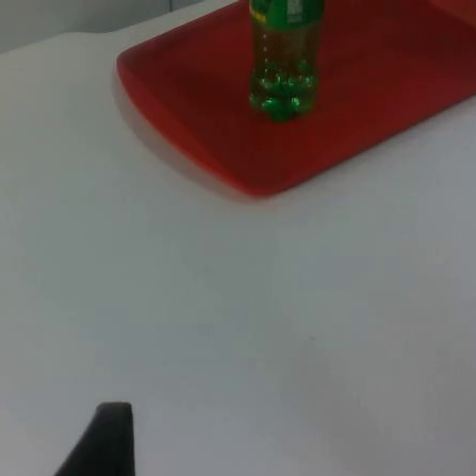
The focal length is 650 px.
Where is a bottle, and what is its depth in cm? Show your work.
Pixel: (286, 26)
Opposite edges: (253, 60), (316, 60)
Span in pixels = 316 - 253 = 63 px
Physical span ≈ 5.4 cm
Depth = focal length × physical span / span in pixels = 650 × 5.4 / 63 = 55.7 cm
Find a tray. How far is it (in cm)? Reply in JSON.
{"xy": [399, 59], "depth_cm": 64.5}
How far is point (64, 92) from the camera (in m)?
0.676
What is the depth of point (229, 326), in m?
0.471
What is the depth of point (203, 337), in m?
0.467
